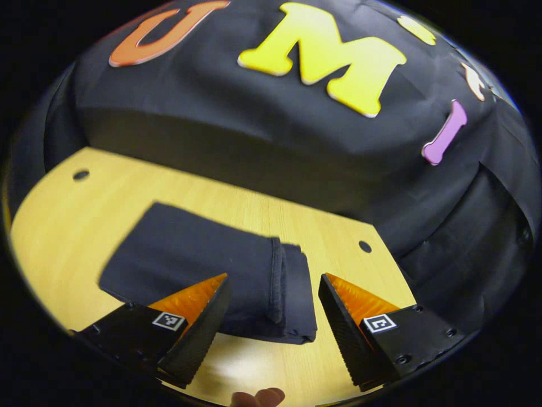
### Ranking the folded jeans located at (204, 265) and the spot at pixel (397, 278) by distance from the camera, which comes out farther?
the spot at pixel (397, 278)

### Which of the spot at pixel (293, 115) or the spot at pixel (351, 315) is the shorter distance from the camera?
Should be the spot at pixel (351, 315).

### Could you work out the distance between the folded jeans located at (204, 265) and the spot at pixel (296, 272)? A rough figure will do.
That's roughly 17 centimetres.

